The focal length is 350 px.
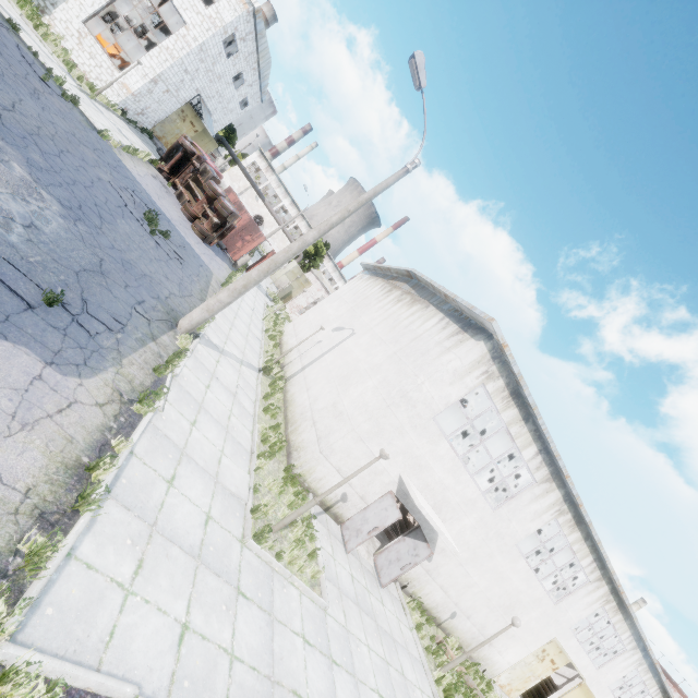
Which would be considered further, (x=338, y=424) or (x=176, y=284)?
(x=176, y=284)

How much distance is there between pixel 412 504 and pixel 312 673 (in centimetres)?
700

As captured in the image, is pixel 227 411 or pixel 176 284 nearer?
pixel 227 411

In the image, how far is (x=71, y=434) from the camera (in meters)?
5.17

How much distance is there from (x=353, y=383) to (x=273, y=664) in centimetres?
881

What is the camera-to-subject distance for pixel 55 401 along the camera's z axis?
5270 mm

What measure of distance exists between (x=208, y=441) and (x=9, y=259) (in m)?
5.13

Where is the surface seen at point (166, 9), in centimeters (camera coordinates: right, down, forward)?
(-1780, -3310, 3400)

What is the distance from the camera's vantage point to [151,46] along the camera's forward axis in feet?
116

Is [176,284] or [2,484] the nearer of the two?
[2,484]

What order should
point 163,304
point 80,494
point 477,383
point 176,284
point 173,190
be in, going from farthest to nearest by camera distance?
point 173,190
point 176,284
point 477,383
point 163,304
point 80,494

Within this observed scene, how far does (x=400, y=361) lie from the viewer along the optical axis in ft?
42.4

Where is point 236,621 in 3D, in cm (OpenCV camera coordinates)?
(-186, 449, 575)

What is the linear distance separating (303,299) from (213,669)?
32467 mm

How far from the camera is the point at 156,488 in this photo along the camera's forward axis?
600 cm

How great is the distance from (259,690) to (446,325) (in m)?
11.1

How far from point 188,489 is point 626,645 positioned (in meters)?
27.0

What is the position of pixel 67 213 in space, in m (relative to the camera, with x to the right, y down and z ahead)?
(-7.33, -3.53, 9.08)

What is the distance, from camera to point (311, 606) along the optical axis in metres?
7.91

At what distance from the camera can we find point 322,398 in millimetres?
14062

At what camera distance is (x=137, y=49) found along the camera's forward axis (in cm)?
3478

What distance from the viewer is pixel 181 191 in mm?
23000

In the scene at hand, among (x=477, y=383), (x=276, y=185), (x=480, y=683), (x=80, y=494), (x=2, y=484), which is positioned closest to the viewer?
(x=2, y=484)
